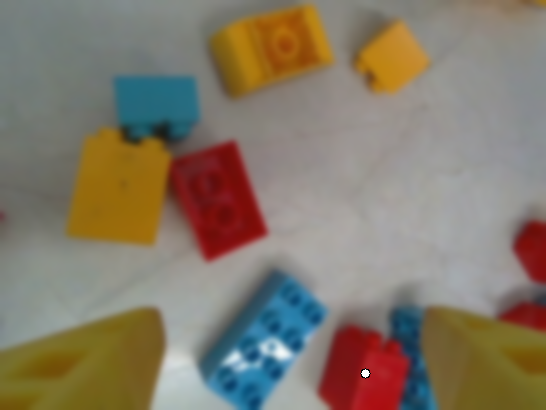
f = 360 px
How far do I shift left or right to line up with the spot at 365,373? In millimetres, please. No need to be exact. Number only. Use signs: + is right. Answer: +39
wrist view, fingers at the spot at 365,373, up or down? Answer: down
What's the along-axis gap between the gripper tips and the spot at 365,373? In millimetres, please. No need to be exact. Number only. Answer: 57
